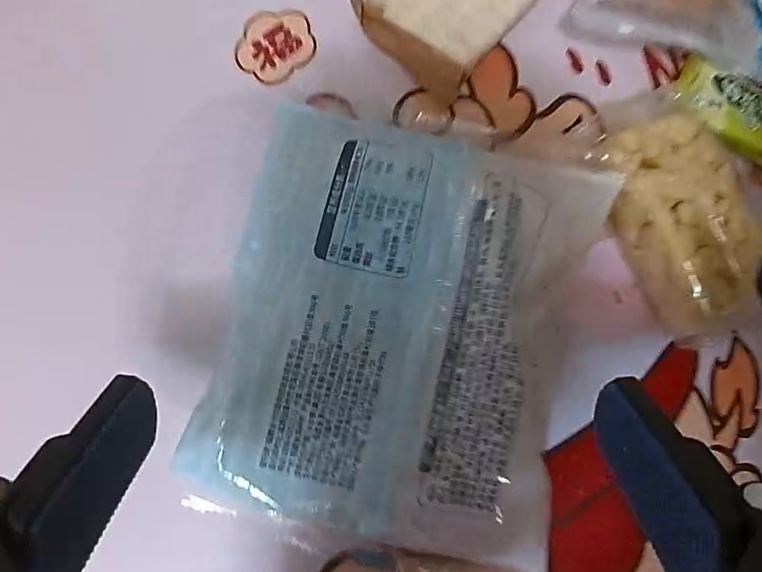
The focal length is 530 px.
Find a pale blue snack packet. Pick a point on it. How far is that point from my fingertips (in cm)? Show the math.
Where the fingertips would meet: at (368, 369), depth ≈ 13.1 cm
Pale blue snack packet: at (375, 402), depth ≈ 15.1 cm
Forward = object depth - fingertip depth = 15.1 - 13.1 = 2.0 cm
Right of the fingertips ≈ 0.2 cm
Down from the fingertips ≈ 1.6 cm
Straight-line distance = √(forward² + right² + down²) = √(2.0² + 0.2² + 1.6²) = 2.6 cm
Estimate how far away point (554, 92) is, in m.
0.218
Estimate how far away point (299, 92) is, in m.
0.211
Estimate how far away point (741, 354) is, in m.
0.187
